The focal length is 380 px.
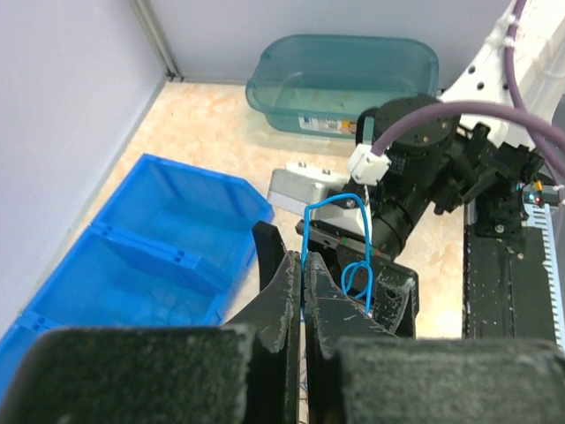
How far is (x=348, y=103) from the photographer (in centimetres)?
82.1

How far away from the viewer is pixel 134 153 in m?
0.85

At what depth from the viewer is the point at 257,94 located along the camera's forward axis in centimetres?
77.9

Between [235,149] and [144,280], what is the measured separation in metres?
0.31

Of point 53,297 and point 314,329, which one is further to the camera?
point 53,297

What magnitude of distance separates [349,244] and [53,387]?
243 millimetres

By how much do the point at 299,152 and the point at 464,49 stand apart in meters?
0.41

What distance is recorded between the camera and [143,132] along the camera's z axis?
0.88 metres

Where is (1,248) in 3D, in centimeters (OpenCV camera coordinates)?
(-46.9, 6.1, 65.7)

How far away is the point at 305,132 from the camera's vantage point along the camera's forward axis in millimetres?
771

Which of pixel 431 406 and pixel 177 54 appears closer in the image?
pixel 431 406

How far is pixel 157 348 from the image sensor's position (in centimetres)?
3.4

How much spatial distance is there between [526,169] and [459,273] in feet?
0.60

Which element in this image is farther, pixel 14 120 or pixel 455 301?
pixel 14 120

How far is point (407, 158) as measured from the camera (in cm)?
28.1

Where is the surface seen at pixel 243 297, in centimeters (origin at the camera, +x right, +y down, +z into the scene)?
(-6.4, 13.9, 62.9)

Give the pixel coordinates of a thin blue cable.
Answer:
[336, 198]

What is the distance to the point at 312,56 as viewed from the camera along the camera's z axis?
851mm
